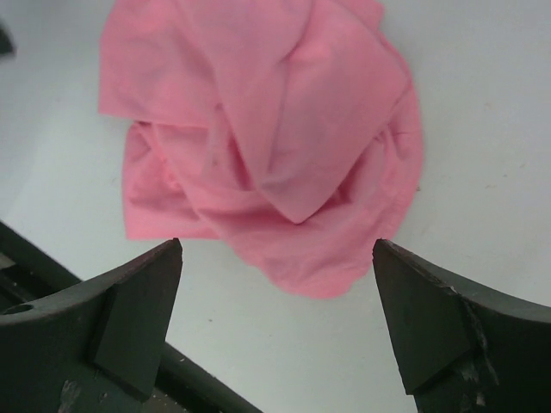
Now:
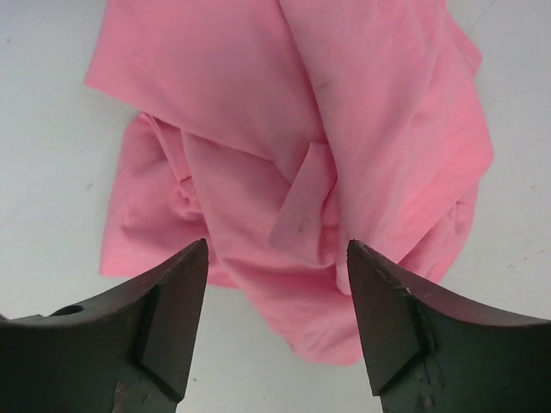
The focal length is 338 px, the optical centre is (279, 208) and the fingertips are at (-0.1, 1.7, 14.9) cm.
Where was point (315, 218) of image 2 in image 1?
[224, 153]
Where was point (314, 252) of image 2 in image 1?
[234, 179]
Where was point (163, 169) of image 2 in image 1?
[149, 155]
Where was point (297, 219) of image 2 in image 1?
[210, 156]
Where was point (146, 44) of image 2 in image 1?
[123, 76]
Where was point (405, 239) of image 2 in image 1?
[336, 169]
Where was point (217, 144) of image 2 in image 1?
[175, 127]
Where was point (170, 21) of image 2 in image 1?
[133, 57]
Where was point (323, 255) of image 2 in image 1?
[244, 182]
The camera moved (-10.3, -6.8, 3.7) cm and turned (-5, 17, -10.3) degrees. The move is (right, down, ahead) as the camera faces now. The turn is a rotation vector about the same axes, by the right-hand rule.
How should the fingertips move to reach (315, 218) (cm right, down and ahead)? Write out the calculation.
Same point in image 1: (224, 153)
Lens distortion: small
Without the rotation = (224, 153) rotated by (5, -17, 10.3) degrees = (126, 95)
Shift in x = 126 - 315 = -189 px
Pixels from centre = 126 - 279 = -153 px
Depth = (focal length * move right - pixels from centre * move ahead) / shift = (338 * (-10.3) - (-153) * 3.7) / (-189) = (-3481.4 - (-566.1)) / (-189) = -2915.3 / (-189) = 15.4 cm
Right of the camera = (x - centre x) * depth / focal length = (315 - 279) * 15.4 / 338 = 1.6 cm
Down from the camera = (y - centre y) * depth / focal length = (218 - 208) * 15.4 / 338 = 0.5 cm
Offset = (right, down, depth) - fingertips = (1.6, 0.5, 15.4) - (-0.1, 1.7, 14.9) = (1.7, -1.2, 0.5) cm
Between the fingers? maybe
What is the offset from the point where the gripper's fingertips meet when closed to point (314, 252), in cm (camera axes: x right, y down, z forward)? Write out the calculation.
Same point in image 1: (234, 179)
Lens distortion: small
Without the rotation = (234, 179) rotated by (5, -17, 10.3) degrees = (133, 127)
Shift in x = 133 - 314 = -181 px
Pixels from centre = 133 - 279 = -146 px
Depth = (focal length * move right - pixels from centre * move ahead) / shift = (338 * (-10.3) - (-146) * 3.7) / (-181) = (-3481.4 - (-540.2)) / (-181) = -2941.2 / (-181) = 16.2 cm
Right of the camera = (x - centre x) * depth / focal length = (314 - 279) * 16.2 / 338 = 1.7 cm
Down from the camera = (y - centre y) * depth / focal length = (252 - 208) * 16.2 / 338 = 2.1 cm
Offset = (right, down, depth) - fingertips = (1.7, 2.1, 16.2) - (-0.1, 1.7, 14.9) = (1.8, 0.4, 1.3) cm
Between the fingers? maybe
